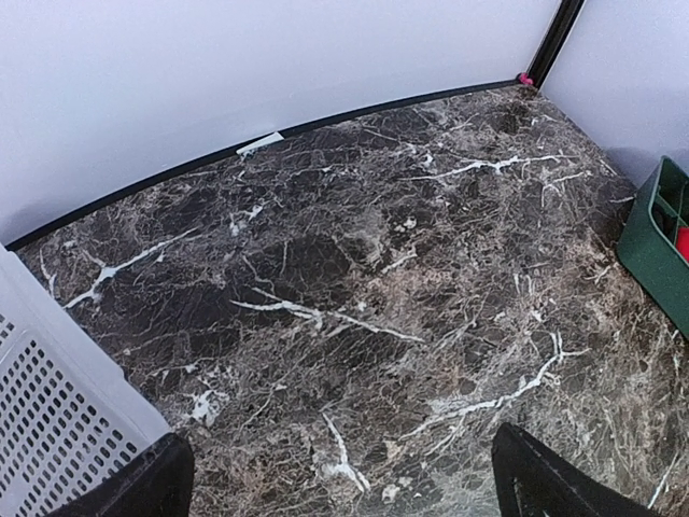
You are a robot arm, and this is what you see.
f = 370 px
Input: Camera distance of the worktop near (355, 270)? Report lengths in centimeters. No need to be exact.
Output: 34
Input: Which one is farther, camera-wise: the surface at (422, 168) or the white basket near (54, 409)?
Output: surface at (422, 168)
